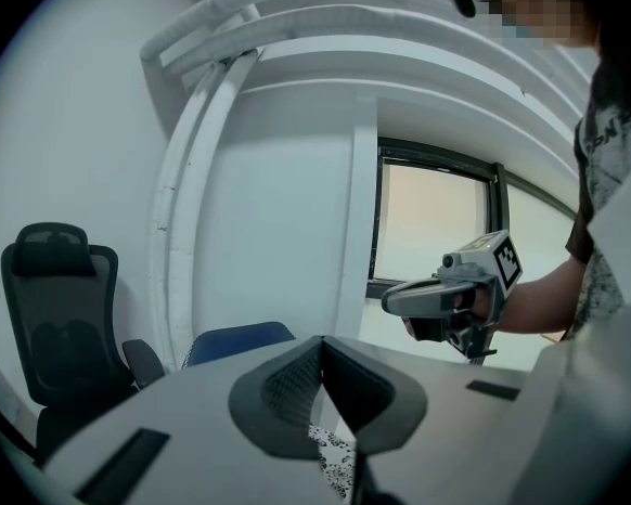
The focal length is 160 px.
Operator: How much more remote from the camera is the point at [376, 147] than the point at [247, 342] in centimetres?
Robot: 17.8
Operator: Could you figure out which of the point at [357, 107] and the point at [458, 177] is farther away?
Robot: point at [458, 177]
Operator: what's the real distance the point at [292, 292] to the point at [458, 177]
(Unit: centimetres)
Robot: 121.7
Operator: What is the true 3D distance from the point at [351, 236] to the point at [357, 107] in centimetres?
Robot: 60.9
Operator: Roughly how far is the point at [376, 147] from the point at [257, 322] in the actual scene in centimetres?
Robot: 89.4
